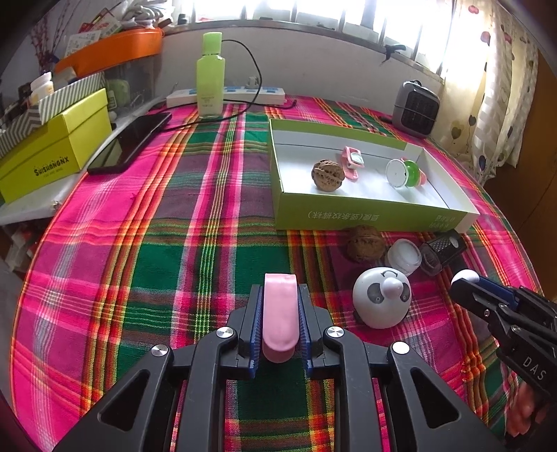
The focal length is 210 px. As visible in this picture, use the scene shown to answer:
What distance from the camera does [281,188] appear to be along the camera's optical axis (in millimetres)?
137

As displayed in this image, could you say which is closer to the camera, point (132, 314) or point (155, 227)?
point (132, 314)

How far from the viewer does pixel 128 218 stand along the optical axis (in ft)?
0.513

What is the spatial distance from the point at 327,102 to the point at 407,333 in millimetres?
545

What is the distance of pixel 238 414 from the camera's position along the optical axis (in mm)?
82

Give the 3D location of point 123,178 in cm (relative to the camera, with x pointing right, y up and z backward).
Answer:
(-17.2, 6.4, -18.7)

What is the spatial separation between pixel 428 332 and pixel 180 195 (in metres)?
0.236

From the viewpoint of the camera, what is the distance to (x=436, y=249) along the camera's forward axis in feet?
0.459

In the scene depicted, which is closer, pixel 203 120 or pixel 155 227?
pixel 155 227

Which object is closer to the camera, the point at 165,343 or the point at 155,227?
the point at 165,343

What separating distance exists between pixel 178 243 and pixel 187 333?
6.8 centimetres

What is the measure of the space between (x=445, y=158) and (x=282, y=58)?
0.502 meters

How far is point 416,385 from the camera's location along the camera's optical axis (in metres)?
0.050

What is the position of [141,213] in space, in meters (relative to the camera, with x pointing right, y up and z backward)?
(-0.122, 0.020, -0.162)

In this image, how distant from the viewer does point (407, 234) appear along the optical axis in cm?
17.8

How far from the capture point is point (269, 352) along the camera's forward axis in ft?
0.306

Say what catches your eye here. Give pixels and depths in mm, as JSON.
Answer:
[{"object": "pink oblong clip", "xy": [280, 313], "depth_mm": 102}]

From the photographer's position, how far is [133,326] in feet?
0.340
